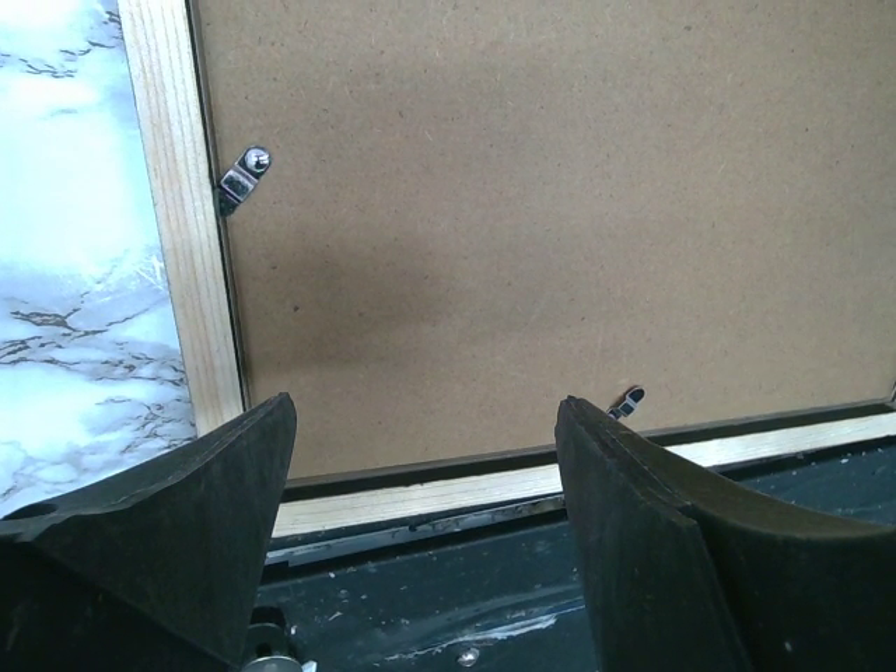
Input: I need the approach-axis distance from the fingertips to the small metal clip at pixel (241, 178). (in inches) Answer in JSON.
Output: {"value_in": 2.5}
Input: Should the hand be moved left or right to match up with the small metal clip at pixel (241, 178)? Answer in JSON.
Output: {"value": "left"}
